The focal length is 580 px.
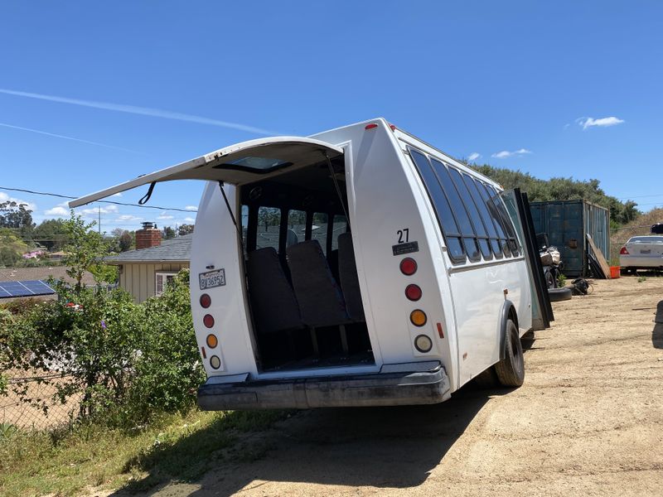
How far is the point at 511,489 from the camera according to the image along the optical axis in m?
4.01

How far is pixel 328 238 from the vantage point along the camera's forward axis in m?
6.53

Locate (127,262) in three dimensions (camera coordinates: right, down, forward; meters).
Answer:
(-8.03, 0.54, 22.72)

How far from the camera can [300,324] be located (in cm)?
560

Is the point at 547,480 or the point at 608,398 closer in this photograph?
the point at 547,480

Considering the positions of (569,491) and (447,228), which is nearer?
(569,491)

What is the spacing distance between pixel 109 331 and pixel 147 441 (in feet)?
4.82

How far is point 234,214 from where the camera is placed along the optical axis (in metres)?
5.31

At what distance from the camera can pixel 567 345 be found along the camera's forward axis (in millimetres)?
8711

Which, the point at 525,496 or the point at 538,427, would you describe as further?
the point at 538,427

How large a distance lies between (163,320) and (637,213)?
46599mm

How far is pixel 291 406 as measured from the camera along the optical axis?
469 cm

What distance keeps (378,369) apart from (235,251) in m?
1.70

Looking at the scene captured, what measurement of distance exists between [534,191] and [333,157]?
38134 mm

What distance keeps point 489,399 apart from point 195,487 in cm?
318

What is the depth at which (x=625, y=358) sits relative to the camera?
294 inches

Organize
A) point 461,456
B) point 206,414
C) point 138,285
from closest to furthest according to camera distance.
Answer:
point 461,456, point 206,414, point 138,285

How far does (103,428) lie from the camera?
21.6 ft

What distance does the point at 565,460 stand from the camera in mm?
4418

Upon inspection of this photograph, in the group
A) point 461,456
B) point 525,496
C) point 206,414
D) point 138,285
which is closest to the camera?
point 525,496

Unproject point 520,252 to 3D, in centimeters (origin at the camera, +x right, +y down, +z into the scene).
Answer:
(265, 5, 812)

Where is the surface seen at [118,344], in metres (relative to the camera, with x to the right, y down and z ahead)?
(-2.56, 1.15, 6.93)

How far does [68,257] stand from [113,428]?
2.15 m
